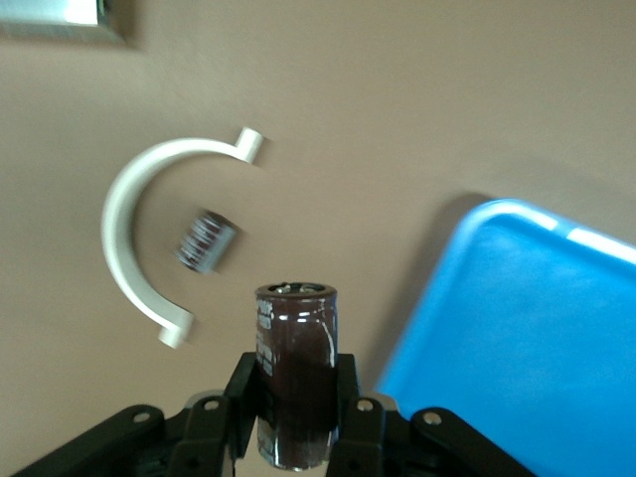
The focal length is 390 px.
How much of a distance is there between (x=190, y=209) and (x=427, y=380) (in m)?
0.27

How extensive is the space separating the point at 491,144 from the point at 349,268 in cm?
15.8

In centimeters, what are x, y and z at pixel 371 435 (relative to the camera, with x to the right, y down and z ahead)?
(1.3, 4.9, 9.8)

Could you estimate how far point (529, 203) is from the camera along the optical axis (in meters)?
0.33

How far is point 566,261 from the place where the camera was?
33.1 cm

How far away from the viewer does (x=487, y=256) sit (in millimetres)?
333

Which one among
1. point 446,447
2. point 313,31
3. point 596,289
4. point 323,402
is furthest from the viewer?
point 596,289

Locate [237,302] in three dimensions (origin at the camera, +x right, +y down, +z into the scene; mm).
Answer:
(-77, 55, 352)

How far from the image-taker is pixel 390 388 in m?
0.33

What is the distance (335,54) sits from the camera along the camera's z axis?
1.016ft

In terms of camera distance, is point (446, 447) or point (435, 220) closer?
point (446, 447)

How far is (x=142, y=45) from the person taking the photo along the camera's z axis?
31.5cm

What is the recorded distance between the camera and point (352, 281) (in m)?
0.34

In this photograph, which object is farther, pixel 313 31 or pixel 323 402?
pixel 313 31

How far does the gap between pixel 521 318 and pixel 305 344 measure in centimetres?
27.9

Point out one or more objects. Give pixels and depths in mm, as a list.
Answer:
- small dark ribbed cylinder [206,241]: 315 mm
- electrolytic capacitor [296,371]: 134 mm
- white curved plastic clip [117,233]: 327 mm

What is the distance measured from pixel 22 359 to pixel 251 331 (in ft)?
0.75

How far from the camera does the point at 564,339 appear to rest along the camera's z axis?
0.34 meters
